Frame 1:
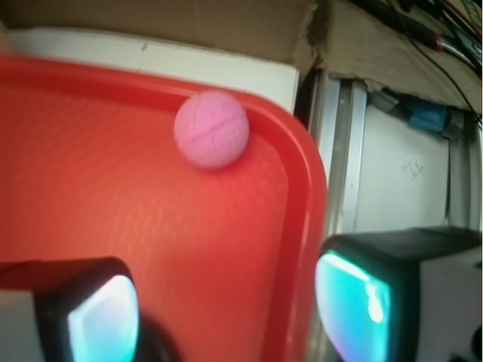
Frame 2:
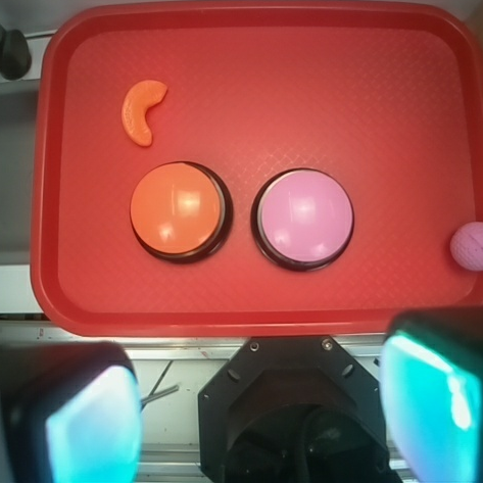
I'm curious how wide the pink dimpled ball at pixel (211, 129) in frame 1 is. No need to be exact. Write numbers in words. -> Thirty-nine millimetres.
